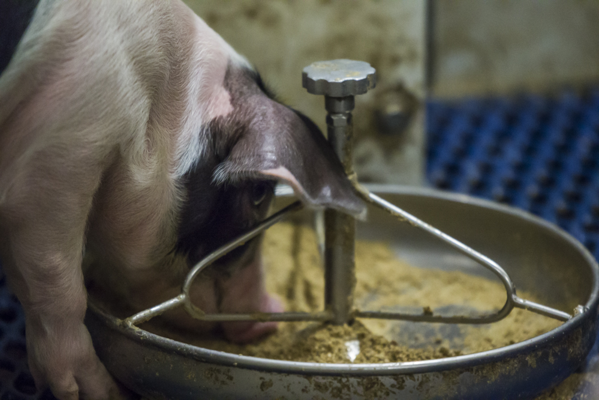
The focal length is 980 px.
camera-to-spot at pixel column 60, row 45 distance (cm)	62.8
camera-to-central metal rod at column 341, row 142 distance (cm)	72.9
camera-to-metal nut at column 339, row 78 distance (cm)	69.7
camera-to-spot at pixel column 162, row 233 distance (cm)	70.7
camera-to-spot at pixel column 146, row 287 distance (cm)	74.2
camera-to-spot at pixel column 75, row 281 distance (cm)	66.8
